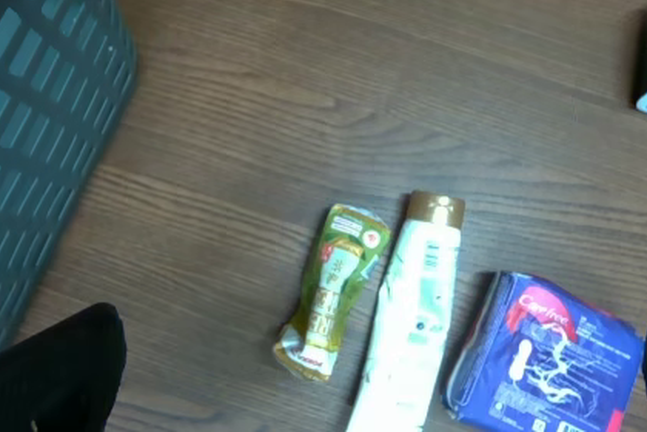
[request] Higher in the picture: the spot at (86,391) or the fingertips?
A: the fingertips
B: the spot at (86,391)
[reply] A
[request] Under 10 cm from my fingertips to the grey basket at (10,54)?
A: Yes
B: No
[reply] B
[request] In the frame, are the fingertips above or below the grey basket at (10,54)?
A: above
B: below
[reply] B
